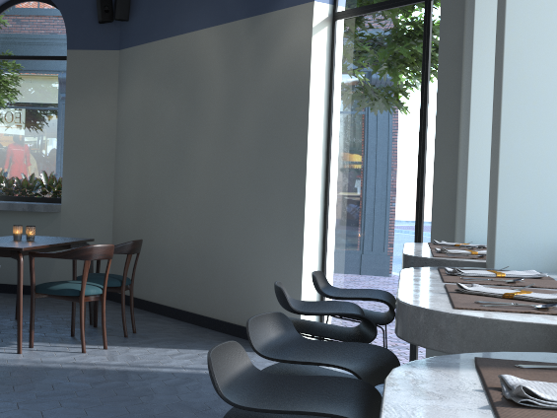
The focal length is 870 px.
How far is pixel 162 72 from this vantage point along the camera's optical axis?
851cm

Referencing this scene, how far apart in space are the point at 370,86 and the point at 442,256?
3.25 metres

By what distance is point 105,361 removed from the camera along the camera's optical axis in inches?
238

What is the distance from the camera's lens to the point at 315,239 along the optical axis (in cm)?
673

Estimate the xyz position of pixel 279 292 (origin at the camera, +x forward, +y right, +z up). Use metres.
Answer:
(3.48, 0.00, -0.33)

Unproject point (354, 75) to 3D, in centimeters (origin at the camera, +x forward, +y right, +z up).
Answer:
(655, 56, 100)

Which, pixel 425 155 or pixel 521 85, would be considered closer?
pixel 521 85

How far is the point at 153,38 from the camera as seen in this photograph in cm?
867

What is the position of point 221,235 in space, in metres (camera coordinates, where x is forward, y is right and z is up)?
(7.58, -0.50, -0.23)

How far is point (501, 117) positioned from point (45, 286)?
171 inches

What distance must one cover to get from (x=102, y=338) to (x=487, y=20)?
13.2 ft

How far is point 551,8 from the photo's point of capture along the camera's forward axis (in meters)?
2.87

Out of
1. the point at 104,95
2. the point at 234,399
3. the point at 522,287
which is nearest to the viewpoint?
the point at 234,399

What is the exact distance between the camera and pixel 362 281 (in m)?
6.43

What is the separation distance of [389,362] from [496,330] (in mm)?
1015

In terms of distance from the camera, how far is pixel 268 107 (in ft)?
23.2

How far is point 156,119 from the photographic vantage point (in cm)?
858

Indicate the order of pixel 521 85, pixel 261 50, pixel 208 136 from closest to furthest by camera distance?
pixel 521 85
pixel 261 50
pixel 208 136

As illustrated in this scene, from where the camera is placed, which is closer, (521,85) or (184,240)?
(521,85)

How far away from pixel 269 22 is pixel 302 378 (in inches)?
206

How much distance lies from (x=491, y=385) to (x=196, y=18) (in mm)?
7305

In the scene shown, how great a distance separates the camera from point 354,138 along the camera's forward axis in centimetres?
653

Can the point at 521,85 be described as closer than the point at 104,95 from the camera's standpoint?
Yes
